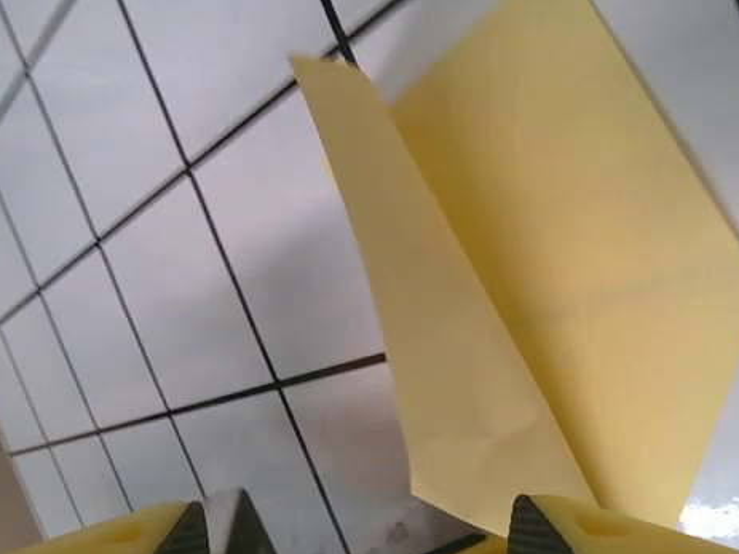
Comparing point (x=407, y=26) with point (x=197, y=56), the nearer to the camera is point (x=407, y=26).
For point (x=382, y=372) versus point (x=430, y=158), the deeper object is point (x=382, y=372).
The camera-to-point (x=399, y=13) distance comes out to 18.6 centimeters.
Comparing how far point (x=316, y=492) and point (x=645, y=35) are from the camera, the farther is point (x=316, y=492).
